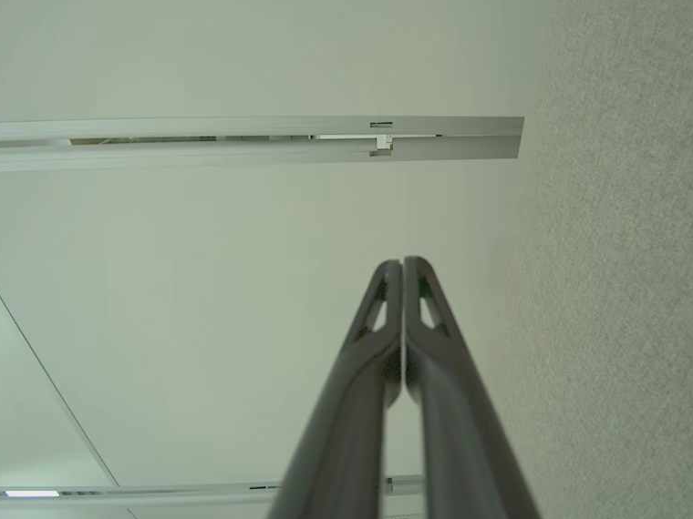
[INFO] the white rail near (171, 154) depth: 73.8 centimetres
[INFO] camera-to-spot at (682, 230) distance: 17.4 centimetres
[INFO] the spot at (103, 76) camera distance: 68.1 centimetres
[INFO] the spot at (113, 379) camera depth: 105.6 centimetres
[INFO] viewer distance to the spot at (195, 507): 135.9 centimetres
[INFO] the spot at (293, 137) distance from viewpoint: 74.0 centimetres
[INFO] camera-to-spot at (15, 467) distance: 126.1 centimetres
